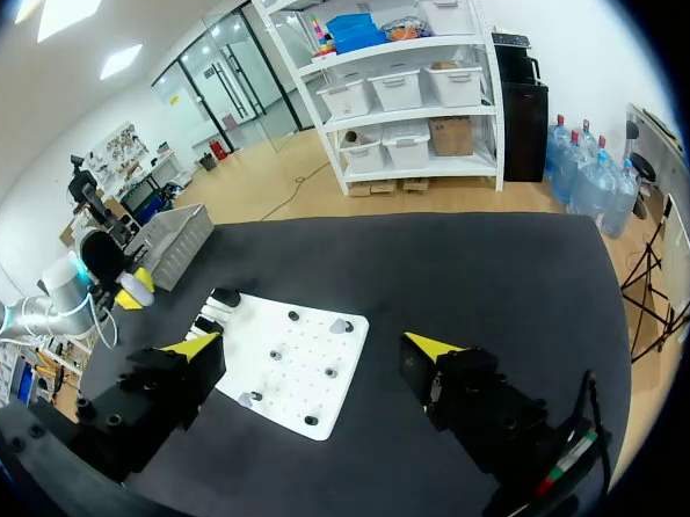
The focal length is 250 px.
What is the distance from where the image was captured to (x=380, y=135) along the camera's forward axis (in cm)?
147.0

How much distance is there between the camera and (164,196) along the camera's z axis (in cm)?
322.0

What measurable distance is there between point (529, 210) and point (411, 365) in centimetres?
159.9

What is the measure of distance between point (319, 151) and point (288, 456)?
2797 millimetres

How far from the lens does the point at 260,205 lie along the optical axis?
2.193 metres

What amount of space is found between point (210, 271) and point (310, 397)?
0.358 m

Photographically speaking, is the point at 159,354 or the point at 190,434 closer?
the point at 159,354

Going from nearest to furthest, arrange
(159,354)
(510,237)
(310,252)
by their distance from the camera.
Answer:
1. (159,354)
2. (510,237)
3. (310,252)

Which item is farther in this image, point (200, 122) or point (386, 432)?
point (200, 122)

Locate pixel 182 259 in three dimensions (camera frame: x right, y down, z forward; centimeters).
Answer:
(-38.8, 0.4, 49.8)

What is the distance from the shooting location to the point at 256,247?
0.469 m

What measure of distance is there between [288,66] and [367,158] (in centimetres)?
80.6

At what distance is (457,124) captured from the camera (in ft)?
4.210

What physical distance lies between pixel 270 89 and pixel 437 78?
2.920m

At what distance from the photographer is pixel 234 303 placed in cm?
35.6

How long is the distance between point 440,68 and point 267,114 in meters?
3.075

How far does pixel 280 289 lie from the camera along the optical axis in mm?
375

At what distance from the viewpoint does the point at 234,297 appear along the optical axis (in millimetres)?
354

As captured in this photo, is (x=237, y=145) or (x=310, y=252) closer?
(x=310, y=252)

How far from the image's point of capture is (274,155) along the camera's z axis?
2993mm

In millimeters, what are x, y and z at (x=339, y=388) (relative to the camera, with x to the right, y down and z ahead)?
(-4, 144, 244)

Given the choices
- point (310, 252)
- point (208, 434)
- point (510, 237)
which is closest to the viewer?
point (208, 434)

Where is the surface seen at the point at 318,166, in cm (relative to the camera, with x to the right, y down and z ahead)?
(-25.7, -93.0, 234.4)
